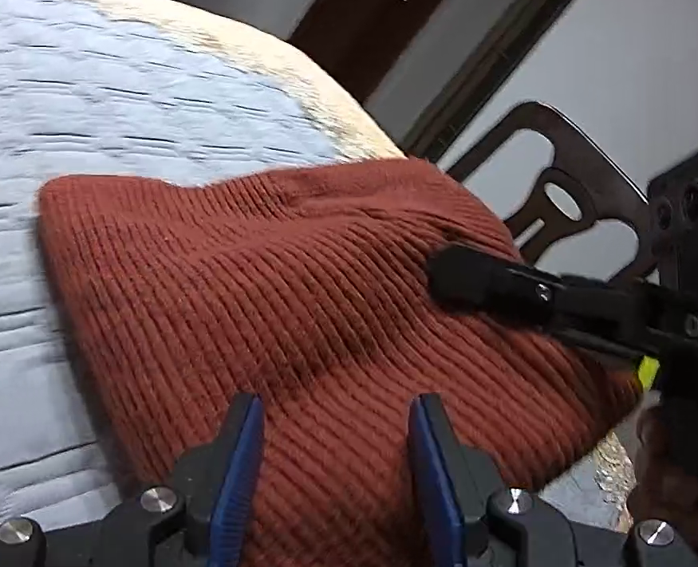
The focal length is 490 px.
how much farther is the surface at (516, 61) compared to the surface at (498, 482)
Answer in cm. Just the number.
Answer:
254.8
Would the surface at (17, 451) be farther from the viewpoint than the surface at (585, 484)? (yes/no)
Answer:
No.
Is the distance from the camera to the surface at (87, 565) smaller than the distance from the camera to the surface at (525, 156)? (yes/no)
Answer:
Yes.
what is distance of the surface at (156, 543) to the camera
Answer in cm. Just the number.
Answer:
6.8
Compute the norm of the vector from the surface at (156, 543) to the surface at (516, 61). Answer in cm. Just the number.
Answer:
310.1
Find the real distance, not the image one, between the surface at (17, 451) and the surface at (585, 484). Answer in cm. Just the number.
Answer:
35.7
